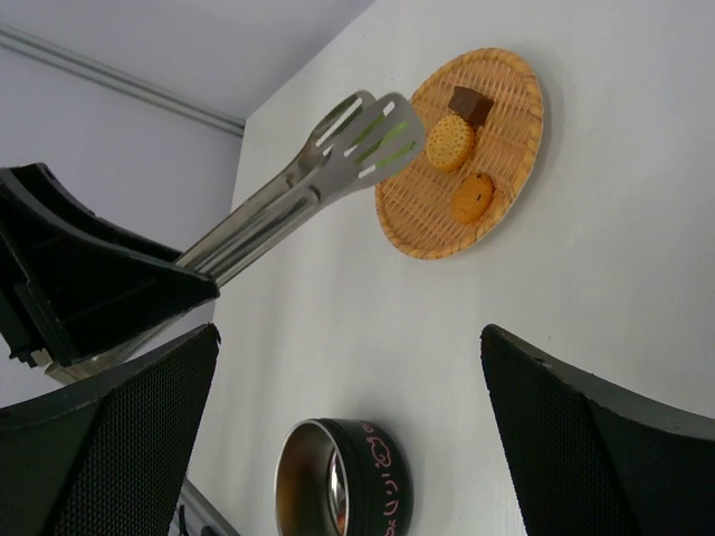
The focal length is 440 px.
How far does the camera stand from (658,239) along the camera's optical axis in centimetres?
24.2

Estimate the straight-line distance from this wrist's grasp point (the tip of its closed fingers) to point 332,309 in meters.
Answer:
0.353

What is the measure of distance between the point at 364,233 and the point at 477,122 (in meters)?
0.174

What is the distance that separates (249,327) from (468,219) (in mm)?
452

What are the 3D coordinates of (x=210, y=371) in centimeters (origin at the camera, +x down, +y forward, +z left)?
(3.2, 14.2, 4.8)

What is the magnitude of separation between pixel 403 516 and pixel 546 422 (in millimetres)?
285

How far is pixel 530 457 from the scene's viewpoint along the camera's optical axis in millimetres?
109

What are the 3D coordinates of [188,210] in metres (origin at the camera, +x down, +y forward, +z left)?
(-0.125, 0.889, 0.345)

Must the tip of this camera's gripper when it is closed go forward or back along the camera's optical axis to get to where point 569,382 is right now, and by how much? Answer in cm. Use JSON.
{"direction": "back", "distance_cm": 5.5}

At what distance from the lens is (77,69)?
782 mm

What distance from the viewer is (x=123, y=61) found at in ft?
2.578

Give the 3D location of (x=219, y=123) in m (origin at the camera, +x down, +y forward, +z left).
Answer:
(-0.318, 0.932, 0.295)

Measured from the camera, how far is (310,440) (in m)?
0.402

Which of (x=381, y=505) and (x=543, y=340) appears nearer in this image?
(x=543, y=340)

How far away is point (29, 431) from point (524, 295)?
0.956ft

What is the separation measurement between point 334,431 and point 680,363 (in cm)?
23.9

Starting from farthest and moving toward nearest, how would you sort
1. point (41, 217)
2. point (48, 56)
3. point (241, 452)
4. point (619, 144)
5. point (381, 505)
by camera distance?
point (48, 56) > point (241, 452) > point (381, 505) > point (619, 144) > point (41, 217)

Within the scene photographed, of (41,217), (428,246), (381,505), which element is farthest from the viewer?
(428,246)

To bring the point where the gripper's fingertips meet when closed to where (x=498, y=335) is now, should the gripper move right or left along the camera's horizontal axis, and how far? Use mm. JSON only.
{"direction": "right", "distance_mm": 47}

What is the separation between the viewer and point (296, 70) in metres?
0.758

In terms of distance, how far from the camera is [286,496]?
39.6 cm

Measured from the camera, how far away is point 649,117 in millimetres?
258

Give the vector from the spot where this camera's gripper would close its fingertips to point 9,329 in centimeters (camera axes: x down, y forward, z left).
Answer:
(0.8, 6.3, 16.7)

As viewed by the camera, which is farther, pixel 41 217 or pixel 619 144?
pixel 619 144

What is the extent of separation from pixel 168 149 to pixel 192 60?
0.626 feet

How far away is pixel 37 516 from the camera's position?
0.066 metres

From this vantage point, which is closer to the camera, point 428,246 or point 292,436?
point 428,246
